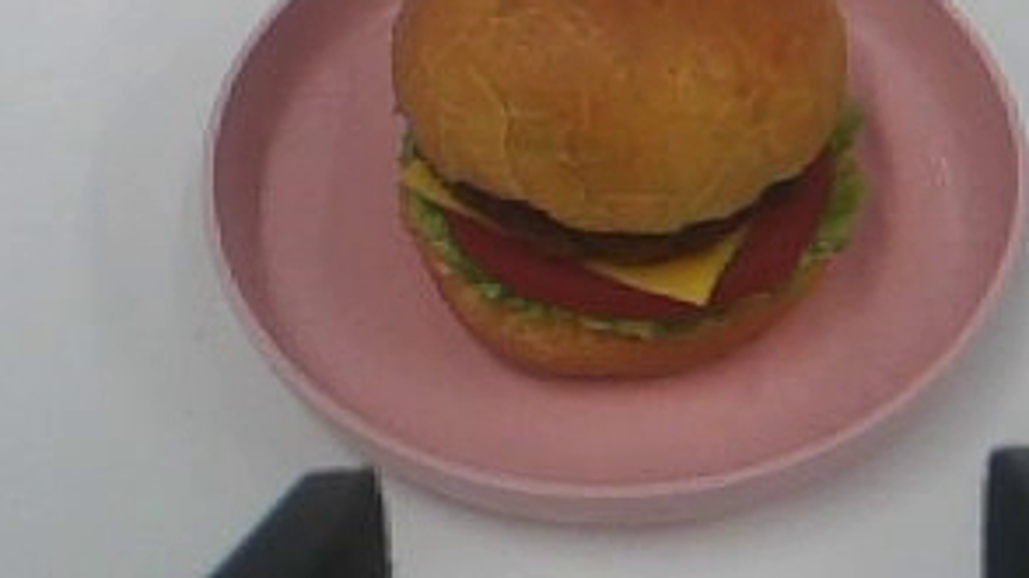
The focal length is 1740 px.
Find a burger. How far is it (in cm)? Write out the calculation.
Position in the image: (617, 54)
Endpoints: (407, 135), (850, 108)
Span in pixels = sqrt((850 - 407)^2 + (135 - 108)^2) = 444 px
Physical span ≈ 10.0 cm
Distance = focal length * physical span / span in pixels = 1740 * 10.0 / 444 = 39.2 cm
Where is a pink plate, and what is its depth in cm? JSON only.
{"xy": [337, 299], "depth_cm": 42.6}
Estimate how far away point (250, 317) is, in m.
0.394
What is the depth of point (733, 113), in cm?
37.0
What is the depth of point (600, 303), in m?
0.389
